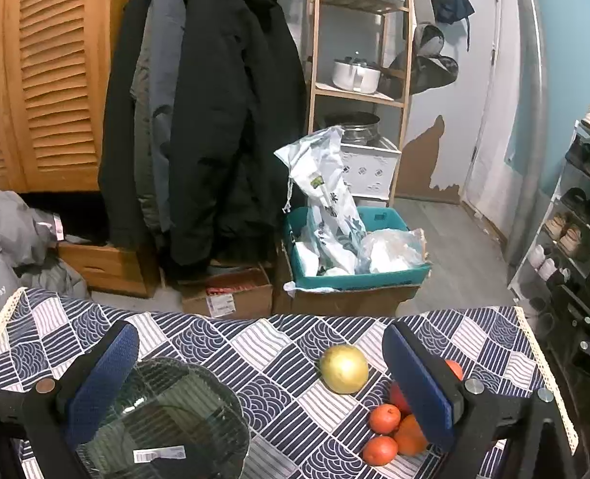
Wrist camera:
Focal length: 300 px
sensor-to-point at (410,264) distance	73.1 centimetres
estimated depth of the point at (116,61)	49.6 centimetres
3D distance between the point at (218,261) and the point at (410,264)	62.2 centimetres
